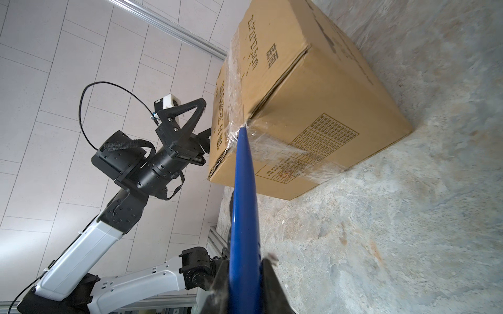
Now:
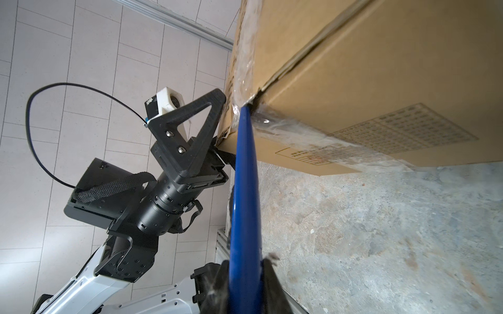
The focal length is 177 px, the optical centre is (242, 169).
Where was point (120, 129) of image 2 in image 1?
[133, 126]
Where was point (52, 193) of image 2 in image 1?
[69, 174]
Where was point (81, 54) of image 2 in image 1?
[109, 60]
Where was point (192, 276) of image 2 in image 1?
[180, 255]
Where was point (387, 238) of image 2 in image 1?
[331, 223]
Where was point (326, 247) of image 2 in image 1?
[291, 234]
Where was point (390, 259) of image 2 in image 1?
[331, 239]
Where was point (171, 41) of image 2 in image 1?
[187, 56]
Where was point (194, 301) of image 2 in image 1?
[180, 272]
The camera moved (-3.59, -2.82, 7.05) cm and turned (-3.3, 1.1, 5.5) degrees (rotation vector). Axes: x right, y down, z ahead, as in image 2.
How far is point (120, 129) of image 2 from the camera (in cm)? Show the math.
In image 1: (133, 126)
Lens distortion: small
With the camera's turn undone = (133, 126) rotated by (3.3, -1.1, -5.5) degrees = (122, 126)
Shift in y = 126 − 129 = -3 px, too small to triangulate
Depth by eye ≈ 61.6 cm
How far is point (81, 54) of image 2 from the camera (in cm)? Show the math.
In image 1: (109, 60)
Lens distortion: small, but non-square pixels can throw off triangulation
Depth by eye ≈ 56.9 cm
